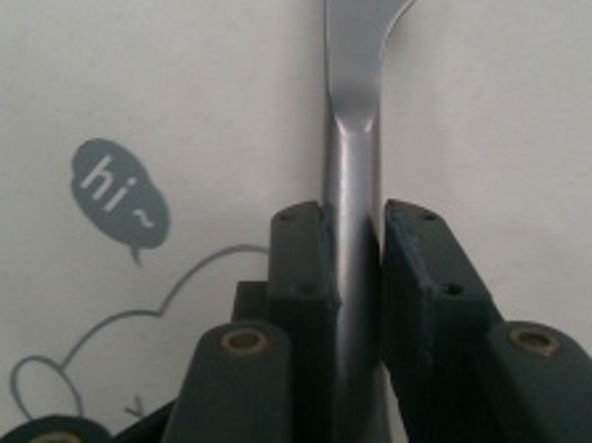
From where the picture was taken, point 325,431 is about 7.4 cm away.
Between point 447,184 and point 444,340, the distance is 6.5 cm.
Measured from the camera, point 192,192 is 14.0 cm away.
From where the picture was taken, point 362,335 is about 9.1 cm away.
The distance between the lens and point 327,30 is 10.9 cm.
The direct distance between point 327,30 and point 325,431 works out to 7.2 cm.
